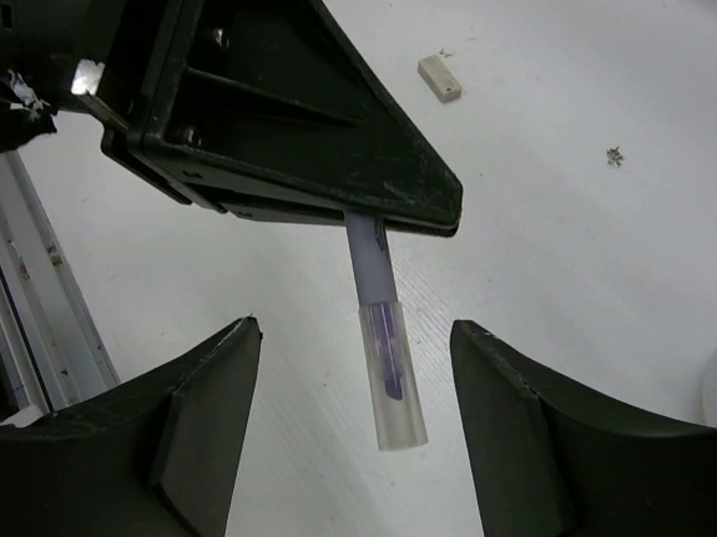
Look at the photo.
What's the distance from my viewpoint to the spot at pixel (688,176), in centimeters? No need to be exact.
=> 41 cm
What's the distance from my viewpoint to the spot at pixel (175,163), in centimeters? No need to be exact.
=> 12 cm
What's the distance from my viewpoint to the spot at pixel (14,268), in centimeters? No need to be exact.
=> 41 cm
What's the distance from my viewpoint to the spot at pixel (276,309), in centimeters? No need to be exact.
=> 37 cm
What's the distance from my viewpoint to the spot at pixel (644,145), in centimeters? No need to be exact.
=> 43 cm
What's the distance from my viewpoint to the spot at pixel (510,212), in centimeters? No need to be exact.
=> 40 cm
